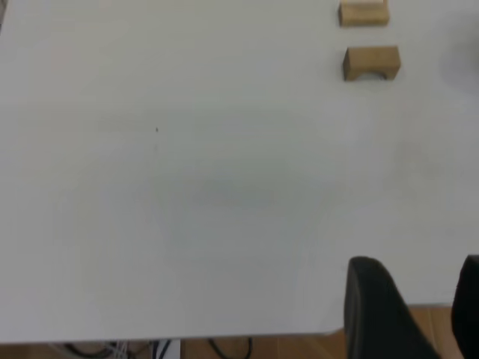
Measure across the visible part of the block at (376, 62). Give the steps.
Real span ≈ 6.8 cm
Opposite edges: (343, 64), (400, 62)
Span in pixels = √((400 - 343)² + (64 - 62)²) = 57 px
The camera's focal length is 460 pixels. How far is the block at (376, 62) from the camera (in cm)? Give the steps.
Distance = focal length · real span / span in pixels = 460 · 6.8 / 57 = 54.9 cm
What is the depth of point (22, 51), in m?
0.61
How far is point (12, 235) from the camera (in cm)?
50.2
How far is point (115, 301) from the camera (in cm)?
47.2
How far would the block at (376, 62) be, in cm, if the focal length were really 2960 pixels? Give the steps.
Distance = focal length · real span / span in pixels = 2960 · 6.8 / 57 = 353.1 cm
